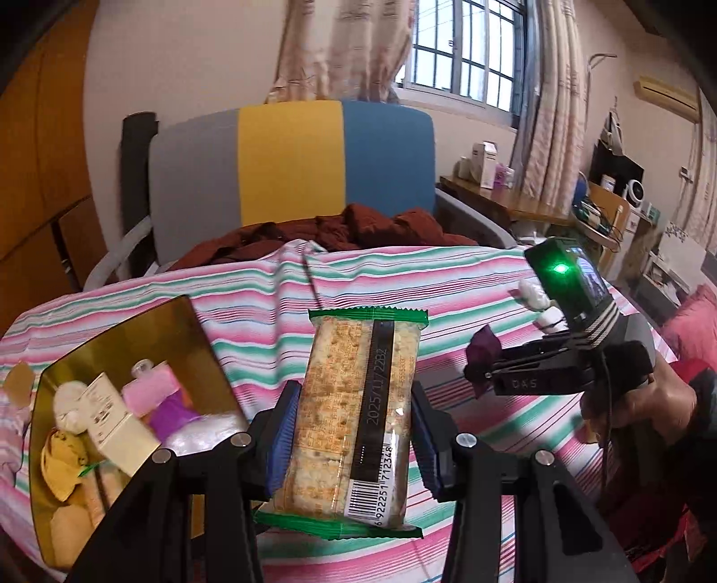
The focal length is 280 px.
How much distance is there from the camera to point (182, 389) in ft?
0.835

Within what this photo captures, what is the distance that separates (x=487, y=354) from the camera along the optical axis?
241 millimetres

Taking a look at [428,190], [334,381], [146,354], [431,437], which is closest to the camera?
[431,437]

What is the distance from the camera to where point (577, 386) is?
0.125 metres

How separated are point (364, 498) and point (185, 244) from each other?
1.067 metres

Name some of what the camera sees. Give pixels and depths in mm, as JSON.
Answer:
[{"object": "cracker packet", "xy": [359, 417], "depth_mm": 104}, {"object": "gold-lined box", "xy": [130, 328], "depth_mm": 270}, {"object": "cluttered desk", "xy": [516, 202], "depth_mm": 983}, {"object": "striped tablecloth", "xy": [403, 278], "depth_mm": 452}]

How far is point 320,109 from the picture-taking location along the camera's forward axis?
2.587 feet

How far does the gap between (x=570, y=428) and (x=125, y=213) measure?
4.757 feet

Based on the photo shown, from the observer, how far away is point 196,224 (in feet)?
2.801

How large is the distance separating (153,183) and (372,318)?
1.085m

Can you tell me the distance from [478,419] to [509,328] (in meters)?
0.180

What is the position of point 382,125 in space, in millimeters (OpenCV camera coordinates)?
(110, -701, 853)

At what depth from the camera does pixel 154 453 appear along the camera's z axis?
6.3cm

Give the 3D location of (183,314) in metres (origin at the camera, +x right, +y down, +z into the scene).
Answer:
(-0.221, 0.001, 0.312)

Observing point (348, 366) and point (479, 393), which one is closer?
point (348, 366)

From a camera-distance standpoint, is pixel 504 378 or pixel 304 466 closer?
pixel 304 466

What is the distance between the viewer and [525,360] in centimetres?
17.8

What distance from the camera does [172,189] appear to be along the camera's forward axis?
30.55 inches
